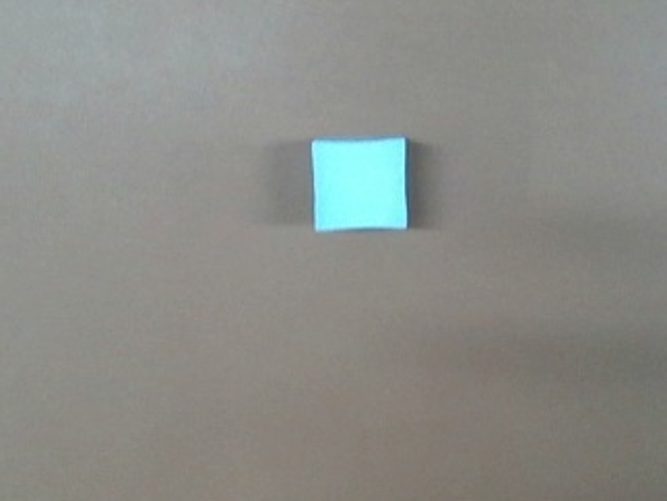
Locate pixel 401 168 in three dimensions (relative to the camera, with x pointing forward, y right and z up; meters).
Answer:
(0.529, 0.045, 0.054)

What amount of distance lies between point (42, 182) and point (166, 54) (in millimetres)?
135

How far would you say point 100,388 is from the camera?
2.051 ft

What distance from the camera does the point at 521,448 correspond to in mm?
617

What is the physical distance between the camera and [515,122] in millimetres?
579

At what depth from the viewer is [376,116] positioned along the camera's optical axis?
0.583 metres

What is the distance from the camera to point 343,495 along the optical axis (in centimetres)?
63.1

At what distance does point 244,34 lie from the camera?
57.8 cm

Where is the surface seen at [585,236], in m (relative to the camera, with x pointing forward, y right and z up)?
(0.589, 0.186, 0.010)

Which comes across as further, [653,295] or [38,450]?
[38,450]

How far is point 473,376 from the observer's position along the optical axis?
0.610m

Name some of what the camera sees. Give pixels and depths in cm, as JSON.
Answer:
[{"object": "blue block", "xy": [360, 182], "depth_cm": 53.0}]

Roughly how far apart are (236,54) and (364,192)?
0.146 meters

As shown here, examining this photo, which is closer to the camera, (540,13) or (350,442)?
(540,13)

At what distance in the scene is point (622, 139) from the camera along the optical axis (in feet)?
1.895

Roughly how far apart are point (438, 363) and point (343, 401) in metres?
0.079

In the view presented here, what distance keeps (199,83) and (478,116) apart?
203 mm
